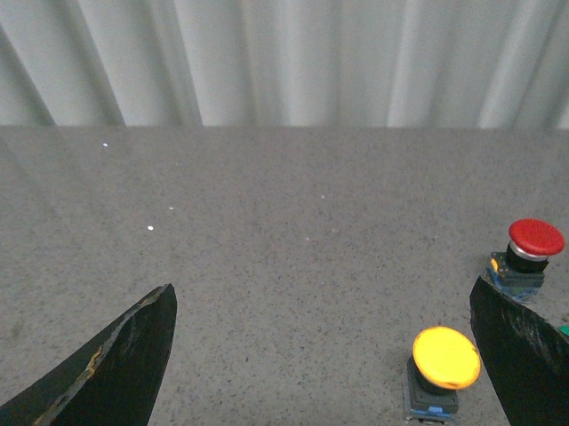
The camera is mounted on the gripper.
Prompt: Scanning the photo from the right edge inward, does the yellow button at pixel (447,358) show up later than the red button at pixel (534,235)? Answer in JSON.
Response: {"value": "yes"}

Prompt: In pixel coordinates, is x of the red button at pixel (534,235) minus x of the yellow button at pixel (447,358) positive or negative? Answer in JSON.
Response: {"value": "positive"}

Prompt: Reading the image from its top edge downward, does the yellow button at pixel (447,358) come after the red button at pixel (534,235)? Answer in JSON.
Response: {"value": "yes"}

